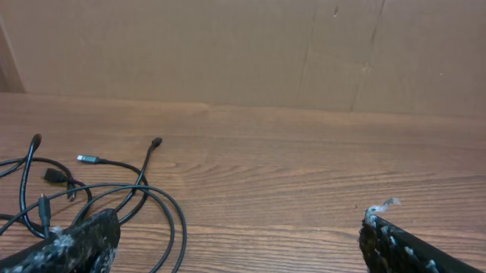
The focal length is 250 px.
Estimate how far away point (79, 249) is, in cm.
7.2
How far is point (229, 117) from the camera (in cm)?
55.5
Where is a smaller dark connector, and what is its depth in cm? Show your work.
Pixel: (44, 205)
Edges: (44, 196), (44, 233)
Apparent size = 233 - 196 = 37 px
Real size ≈ 3.9 cm
Depth = focal length × real size / apparent size = 250 × 3.9 / 37 = 26.4 cm
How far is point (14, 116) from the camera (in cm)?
49.5
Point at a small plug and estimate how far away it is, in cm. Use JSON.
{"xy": [89, 159], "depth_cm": 37.8}
